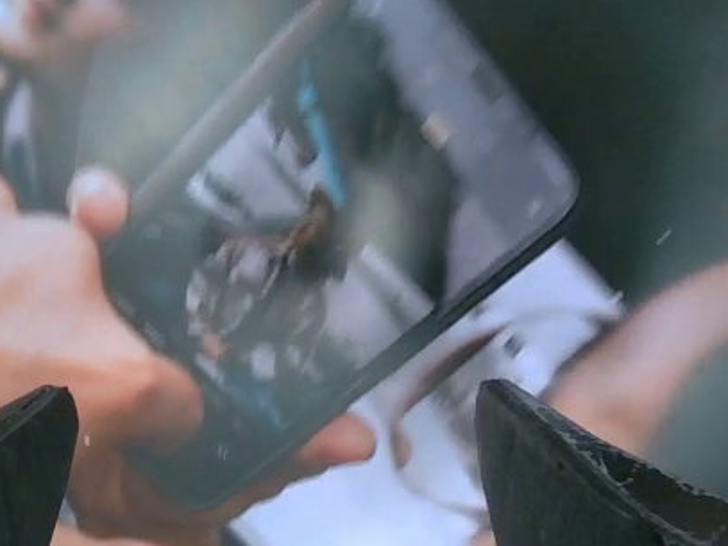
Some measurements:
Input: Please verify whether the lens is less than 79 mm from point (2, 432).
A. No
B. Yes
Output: A
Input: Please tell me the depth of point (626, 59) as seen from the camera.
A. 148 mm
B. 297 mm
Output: A
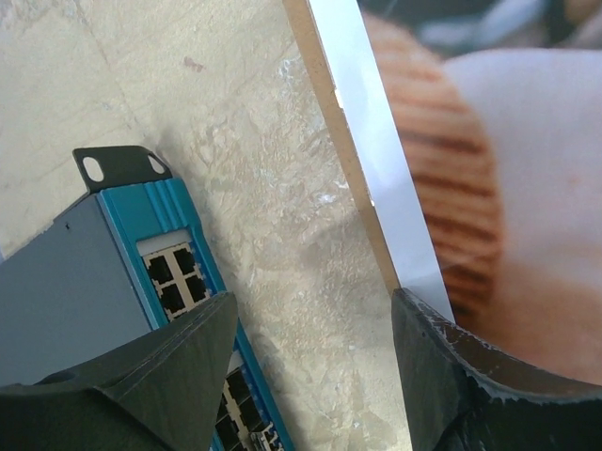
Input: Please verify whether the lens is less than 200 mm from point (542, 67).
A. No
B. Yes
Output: B
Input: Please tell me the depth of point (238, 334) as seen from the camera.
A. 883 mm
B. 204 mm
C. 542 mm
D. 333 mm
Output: B
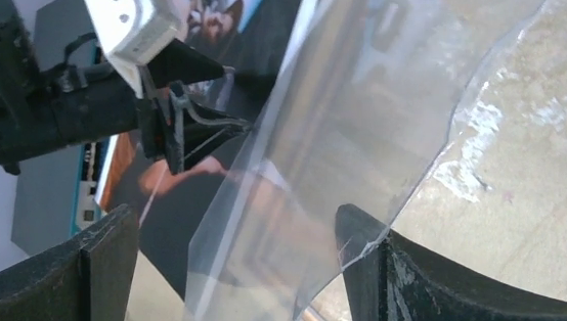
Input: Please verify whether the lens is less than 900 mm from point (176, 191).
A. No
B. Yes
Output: B
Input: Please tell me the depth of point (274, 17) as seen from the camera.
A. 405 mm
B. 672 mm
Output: A
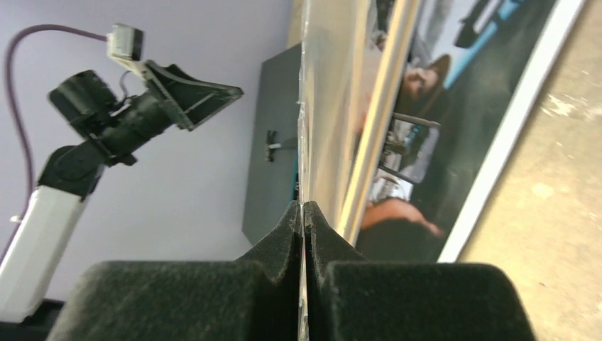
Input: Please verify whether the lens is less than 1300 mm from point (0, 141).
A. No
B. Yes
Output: B
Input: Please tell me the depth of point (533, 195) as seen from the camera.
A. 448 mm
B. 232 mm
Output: B
